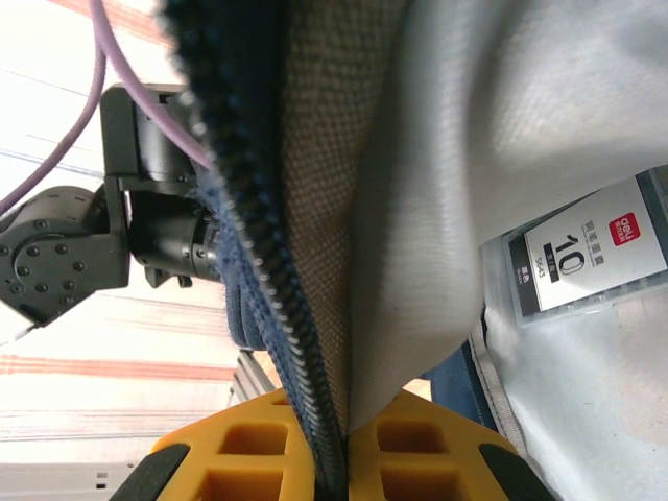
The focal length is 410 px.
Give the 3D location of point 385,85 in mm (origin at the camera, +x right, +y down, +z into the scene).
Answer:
(8, -24, 61)

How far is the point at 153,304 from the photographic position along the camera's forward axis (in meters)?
0.658

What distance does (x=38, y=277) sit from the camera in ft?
0.780

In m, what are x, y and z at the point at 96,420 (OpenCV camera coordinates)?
(-0.380, 0.279, 0.660)

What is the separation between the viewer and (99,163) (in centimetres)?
58.5

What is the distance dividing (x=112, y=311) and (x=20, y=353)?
5.10 inches

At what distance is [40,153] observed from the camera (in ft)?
1.810

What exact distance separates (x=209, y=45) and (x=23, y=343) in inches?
28.32

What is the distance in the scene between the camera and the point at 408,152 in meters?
0.066

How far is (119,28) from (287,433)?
658 mm

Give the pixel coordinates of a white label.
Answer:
(585, 261)

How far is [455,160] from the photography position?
0.065 metres

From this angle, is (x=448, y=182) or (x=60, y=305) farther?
(x=60, y=305)

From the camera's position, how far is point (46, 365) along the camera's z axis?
23.97 inches

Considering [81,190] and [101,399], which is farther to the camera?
[101,399]

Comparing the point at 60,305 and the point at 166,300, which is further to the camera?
the point at 166,300

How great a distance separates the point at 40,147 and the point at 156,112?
1.445 ft

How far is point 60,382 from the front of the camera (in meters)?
0.622
